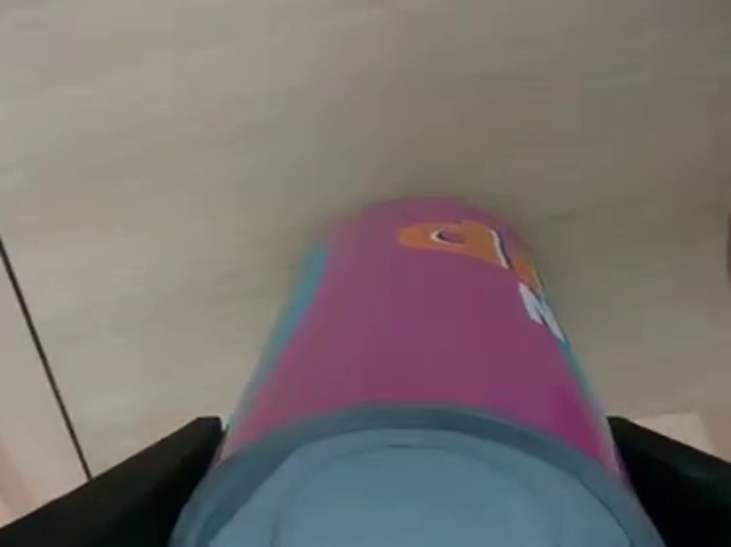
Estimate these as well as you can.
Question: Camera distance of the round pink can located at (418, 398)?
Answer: ~0.067 metres

